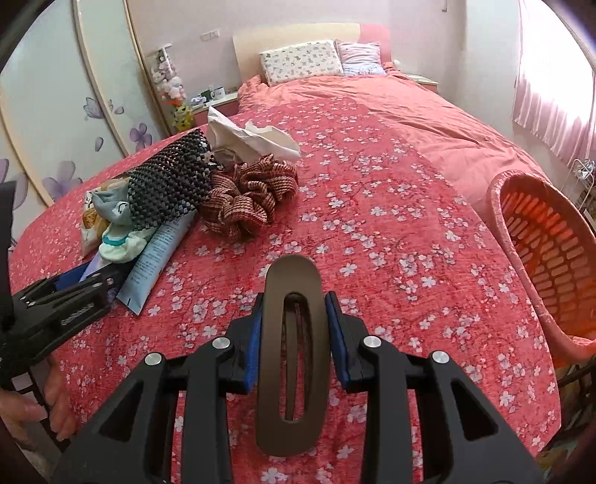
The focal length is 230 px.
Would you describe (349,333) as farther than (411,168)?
No

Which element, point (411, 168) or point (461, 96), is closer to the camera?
point (411, 168)

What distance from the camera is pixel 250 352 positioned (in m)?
0.073

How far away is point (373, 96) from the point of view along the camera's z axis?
1.150 metres

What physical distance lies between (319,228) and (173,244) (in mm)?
119

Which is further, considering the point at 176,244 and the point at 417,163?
the point at 417,163

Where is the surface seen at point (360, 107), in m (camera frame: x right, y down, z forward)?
(0.108, -0.236, 0.340)

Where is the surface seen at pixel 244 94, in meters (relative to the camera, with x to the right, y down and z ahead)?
(-0.403, -1.108, 1.419)

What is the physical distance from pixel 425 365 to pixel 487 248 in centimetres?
13.6

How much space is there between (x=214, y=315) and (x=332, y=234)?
100mm

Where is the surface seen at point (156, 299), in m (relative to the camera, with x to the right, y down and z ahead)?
(-0.108, 0.042, 0.148)

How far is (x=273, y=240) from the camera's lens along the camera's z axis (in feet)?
0.557

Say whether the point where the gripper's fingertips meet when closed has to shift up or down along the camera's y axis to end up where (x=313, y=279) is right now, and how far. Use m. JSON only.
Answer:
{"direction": "up", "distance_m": 0.019}

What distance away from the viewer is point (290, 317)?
0.347ft

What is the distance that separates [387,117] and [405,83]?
0.926 metres

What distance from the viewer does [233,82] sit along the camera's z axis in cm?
167.4

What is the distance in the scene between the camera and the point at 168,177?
169mm

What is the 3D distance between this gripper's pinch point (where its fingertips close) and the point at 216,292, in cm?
6.0

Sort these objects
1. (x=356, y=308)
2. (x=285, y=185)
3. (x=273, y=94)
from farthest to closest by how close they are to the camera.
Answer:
1. (x=273, y=94)
2. (x=285, y=185)
3. (x=356, y=308)

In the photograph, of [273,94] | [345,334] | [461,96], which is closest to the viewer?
[345,334]

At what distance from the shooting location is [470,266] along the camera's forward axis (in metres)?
0.133

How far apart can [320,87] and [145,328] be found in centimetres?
167.4

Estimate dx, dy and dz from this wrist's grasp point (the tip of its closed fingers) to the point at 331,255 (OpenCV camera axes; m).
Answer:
(0.021, -0.028, 0.026)

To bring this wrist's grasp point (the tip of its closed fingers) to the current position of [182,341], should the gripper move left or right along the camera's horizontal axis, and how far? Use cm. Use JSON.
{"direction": "left", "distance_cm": 7.6}

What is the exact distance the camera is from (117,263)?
0.144 meters

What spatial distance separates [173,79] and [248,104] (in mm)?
945

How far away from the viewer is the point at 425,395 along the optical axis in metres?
0.056
